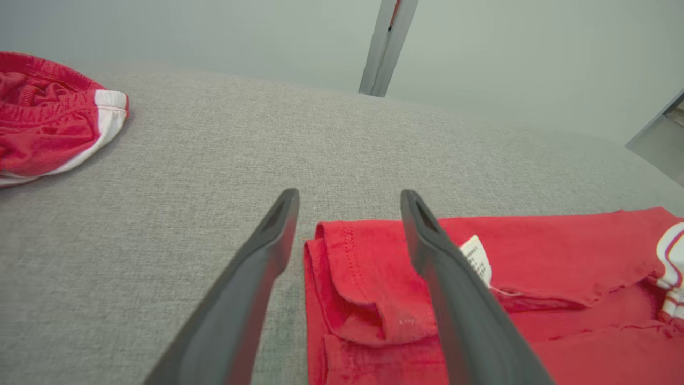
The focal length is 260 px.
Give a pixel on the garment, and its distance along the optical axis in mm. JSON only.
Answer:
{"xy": [364, 277], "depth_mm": 149}

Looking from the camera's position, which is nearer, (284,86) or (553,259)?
(553,259)

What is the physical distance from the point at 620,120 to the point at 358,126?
1074 mm

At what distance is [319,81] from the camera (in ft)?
2.115

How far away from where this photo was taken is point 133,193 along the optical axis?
0.551 ft

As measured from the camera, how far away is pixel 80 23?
0.506 meters

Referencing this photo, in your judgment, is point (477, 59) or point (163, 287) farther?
point (477, 59)

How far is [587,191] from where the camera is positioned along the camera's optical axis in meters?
0.295

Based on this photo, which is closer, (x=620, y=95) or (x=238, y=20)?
(x=238, y=20)

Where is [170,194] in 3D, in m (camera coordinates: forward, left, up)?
(0.173, 0.115, -0.007)

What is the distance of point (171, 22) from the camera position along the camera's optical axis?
1.727 feet

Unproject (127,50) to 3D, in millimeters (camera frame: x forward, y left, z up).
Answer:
(551, 468, 292)

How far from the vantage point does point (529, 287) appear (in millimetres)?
177

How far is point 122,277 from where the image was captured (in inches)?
5.22

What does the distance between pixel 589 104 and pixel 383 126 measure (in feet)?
2.863

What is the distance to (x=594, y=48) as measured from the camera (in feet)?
2.142

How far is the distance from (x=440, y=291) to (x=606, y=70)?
3.335 ft

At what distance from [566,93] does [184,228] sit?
0.990 meters
